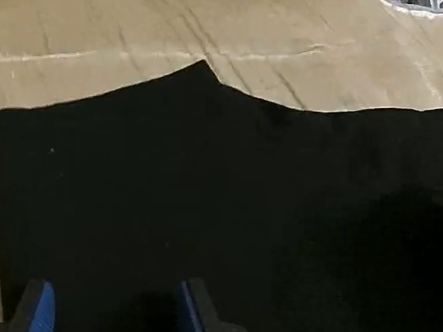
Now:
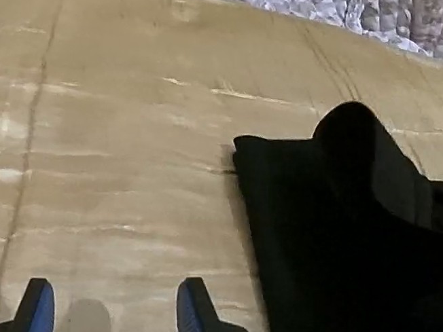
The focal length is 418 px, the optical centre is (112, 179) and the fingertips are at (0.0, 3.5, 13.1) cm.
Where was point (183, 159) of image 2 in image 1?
out of view
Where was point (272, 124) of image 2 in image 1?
[60, 86]
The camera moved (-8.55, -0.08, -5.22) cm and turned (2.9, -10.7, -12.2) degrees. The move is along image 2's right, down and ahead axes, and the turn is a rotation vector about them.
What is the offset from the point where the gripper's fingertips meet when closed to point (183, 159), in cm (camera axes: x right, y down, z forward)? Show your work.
Same point in image 1: out of view, so can't triangulate
Depth: about 22.0 cm
Right of the camera = (x - centre x) * depth / focal length = (183 - 112) * 22.0 / 418 = 3.7 cm
Down from the camera = (y - centre y) * depth / focal length = (159 - 179) * 22.0 / 418 = -1.1 cm
From the fingertips = (right, down, depth) - fingertips = (3.7, -1.1, 22.0) - (0.0, 3.5, 13.1) = (3.7, -4.6, 8.9) cm
Between the fingers? no
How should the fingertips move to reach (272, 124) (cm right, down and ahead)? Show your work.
Same point in image 1: (60, 86)
Lens distortion: too large to triangulate
Depth: about 26.1 cm
Right of the camera: about 10.6 cm
Down from the camera: about -3.6 cm
From the fingertips = (right, down, depth) - fingertips = (10.6, -3.6, 26.1) - (0.0, 3.5, 13.1) = (10.6, -7.1, 13.0) cm
Between the fingers? no
